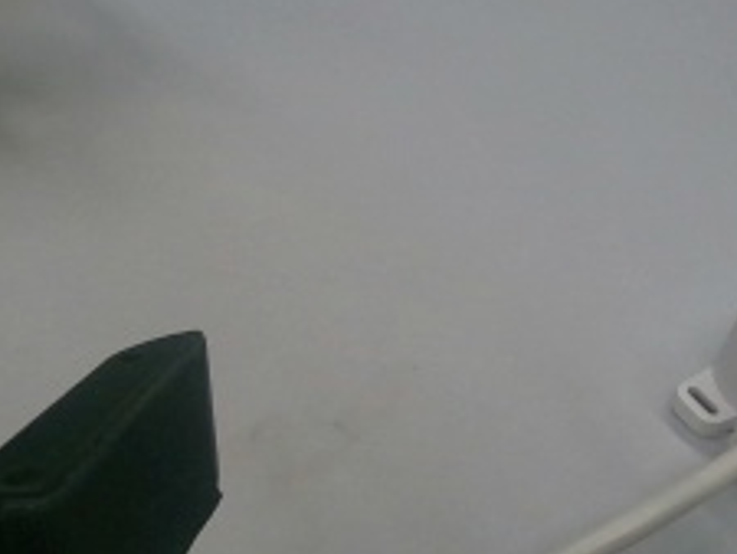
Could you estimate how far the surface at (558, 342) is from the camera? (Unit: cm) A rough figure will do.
22 cm
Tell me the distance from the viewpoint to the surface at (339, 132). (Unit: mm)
322 mm
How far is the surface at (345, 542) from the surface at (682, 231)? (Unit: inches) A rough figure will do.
7 in
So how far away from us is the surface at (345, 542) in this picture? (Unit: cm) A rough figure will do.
17 cm
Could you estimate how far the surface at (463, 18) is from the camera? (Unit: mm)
417 mm
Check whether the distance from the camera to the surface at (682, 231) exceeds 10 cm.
yep
